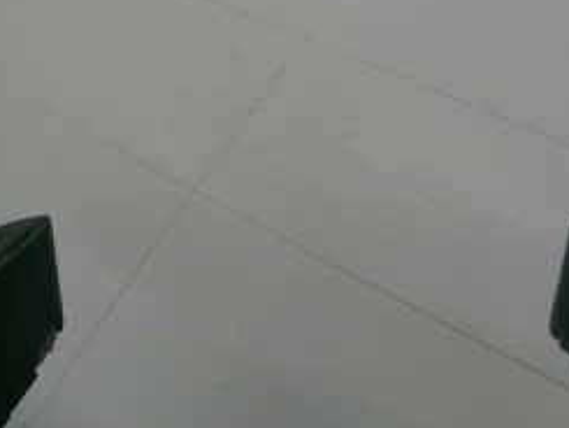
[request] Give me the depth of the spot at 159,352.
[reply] 18 centimeters
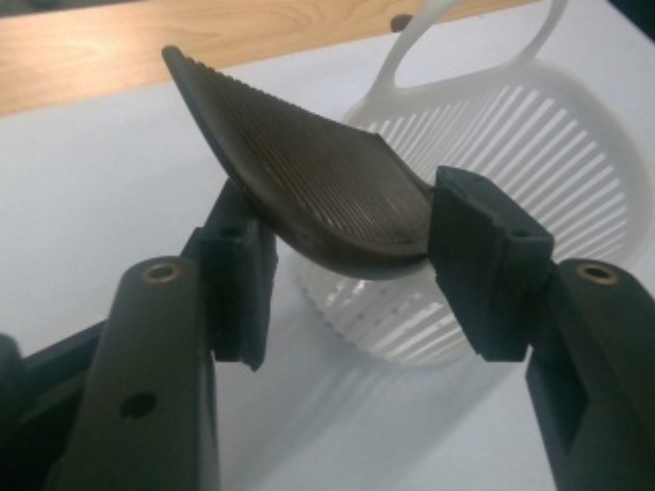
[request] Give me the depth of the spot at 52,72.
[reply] 26 centimeters
